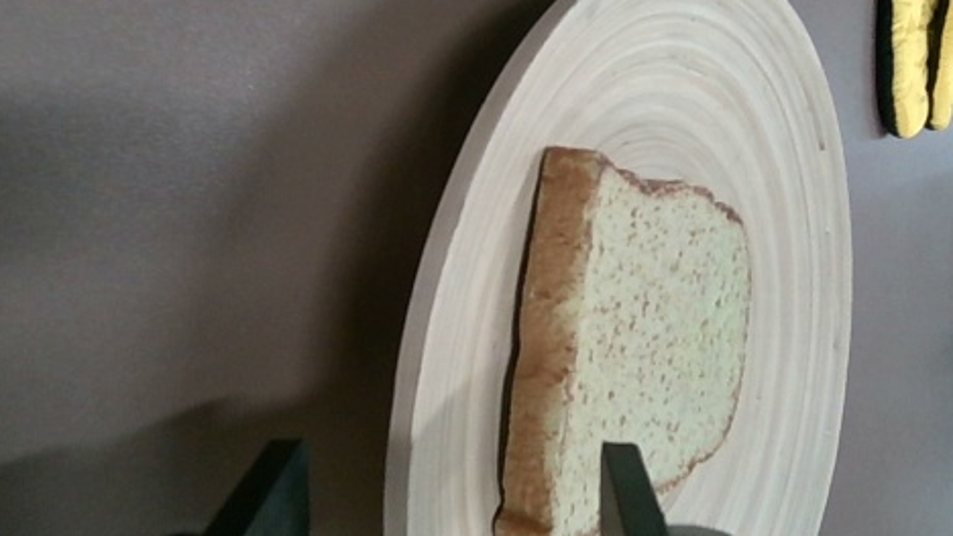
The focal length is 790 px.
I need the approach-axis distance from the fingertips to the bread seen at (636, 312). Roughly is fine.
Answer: 9cm.
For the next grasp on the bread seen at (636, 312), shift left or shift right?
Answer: Right.
